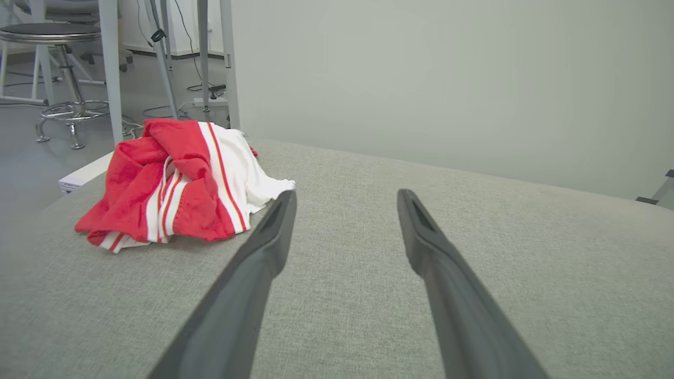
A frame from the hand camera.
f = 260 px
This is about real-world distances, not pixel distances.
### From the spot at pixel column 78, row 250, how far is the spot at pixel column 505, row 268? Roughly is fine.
Approx. 43 centimeters

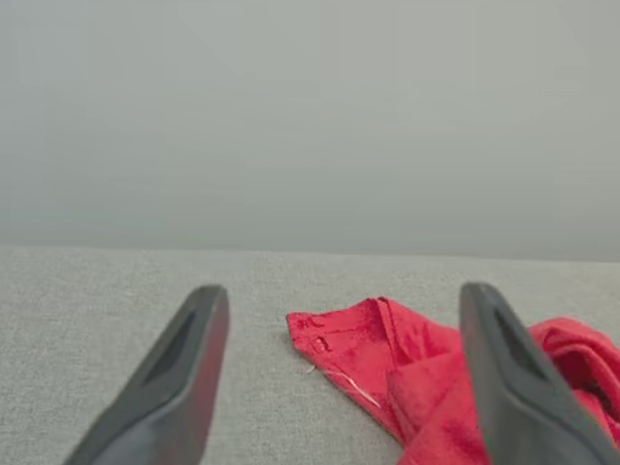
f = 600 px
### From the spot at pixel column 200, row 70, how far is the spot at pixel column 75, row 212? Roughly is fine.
Approx. 23 centimeters

